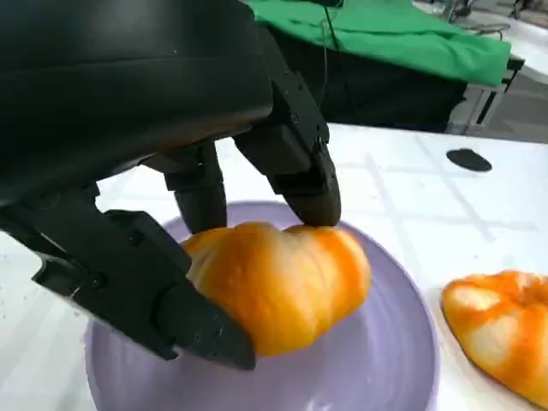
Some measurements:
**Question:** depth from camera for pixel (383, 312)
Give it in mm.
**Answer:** 224mm

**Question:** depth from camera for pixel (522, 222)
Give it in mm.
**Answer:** 346mm

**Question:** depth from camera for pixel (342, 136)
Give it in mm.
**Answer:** 466mm

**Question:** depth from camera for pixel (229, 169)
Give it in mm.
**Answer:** 367mm

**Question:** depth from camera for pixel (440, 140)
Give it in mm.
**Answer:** 489mm

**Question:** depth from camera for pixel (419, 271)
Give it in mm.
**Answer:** 273mm

